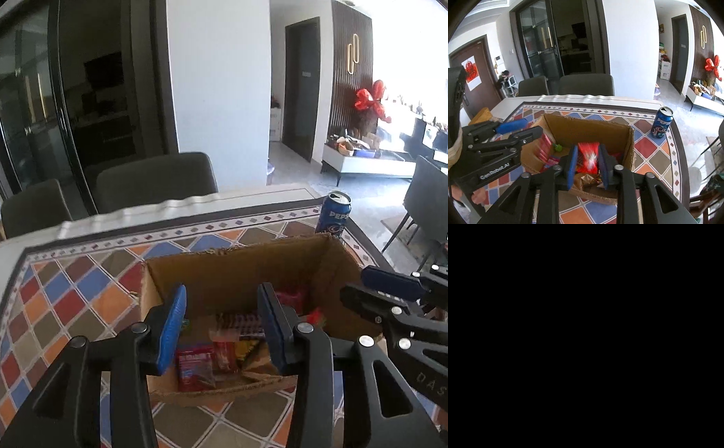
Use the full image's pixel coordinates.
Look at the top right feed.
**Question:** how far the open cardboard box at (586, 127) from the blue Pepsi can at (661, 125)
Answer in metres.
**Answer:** 0.248 m

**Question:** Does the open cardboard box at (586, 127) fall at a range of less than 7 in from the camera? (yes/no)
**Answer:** No

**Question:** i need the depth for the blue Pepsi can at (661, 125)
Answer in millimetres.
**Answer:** 284 mm

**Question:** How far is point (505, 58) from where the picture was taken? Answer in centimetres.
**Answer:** 141.1 cm

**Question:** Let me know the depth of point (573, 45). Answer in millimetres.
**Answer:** 2880 mm

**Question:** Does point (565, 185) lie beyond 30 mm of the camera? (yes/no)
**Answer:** Yes

